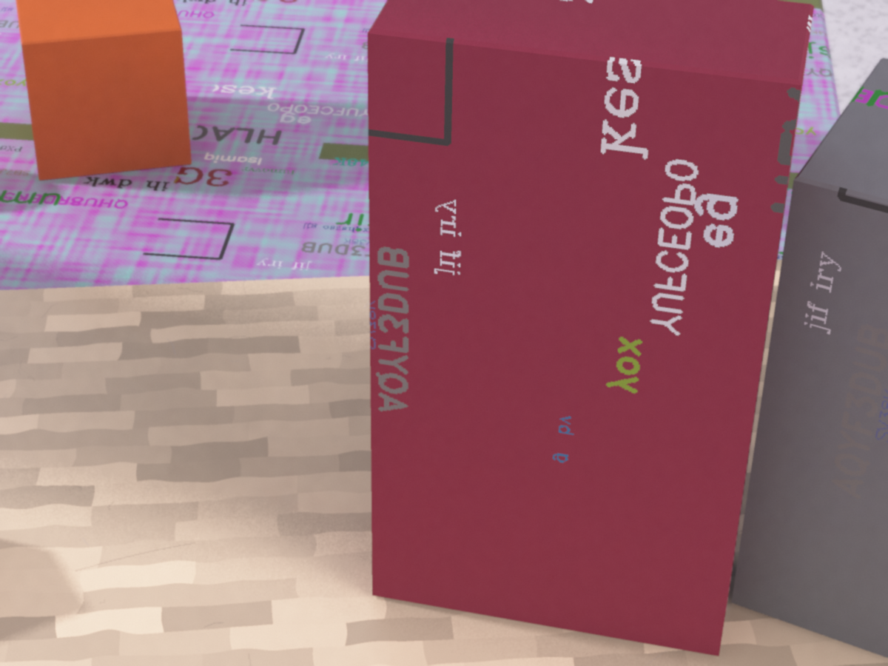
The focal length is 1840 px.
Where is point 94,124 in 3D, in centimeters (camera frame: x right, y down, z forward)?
(-12.3, -7.4, 64.9)

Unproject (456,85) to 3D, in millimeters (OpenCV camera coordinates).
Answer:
(3, -53, 391)

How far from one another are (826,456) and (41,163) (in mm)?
327

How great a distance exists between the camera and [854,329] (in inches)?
16.58

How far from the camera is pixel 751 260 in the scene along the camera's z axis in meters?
0.399

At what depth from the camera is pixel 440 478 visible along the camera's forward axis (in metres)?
0.455

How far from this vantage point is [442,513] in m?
0.461

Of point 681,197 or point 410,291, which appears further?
point 410,291

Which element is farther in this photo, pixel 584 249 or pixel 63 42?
pixel 63 42

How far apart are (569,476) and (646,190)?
83 mm

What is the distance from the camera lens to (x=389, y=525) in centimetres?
46.8

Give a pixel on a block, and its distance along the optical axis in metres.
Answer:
(104, 86), 0.641 metres

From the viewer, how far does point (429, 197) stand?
40.9 centimetres

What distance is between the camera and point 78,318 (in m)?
0.585

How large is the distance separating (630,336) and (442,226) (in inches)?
1.95

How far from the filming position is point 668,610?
46.2 centimetres

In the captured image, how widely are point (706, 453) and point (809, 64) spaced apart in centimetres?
34.9
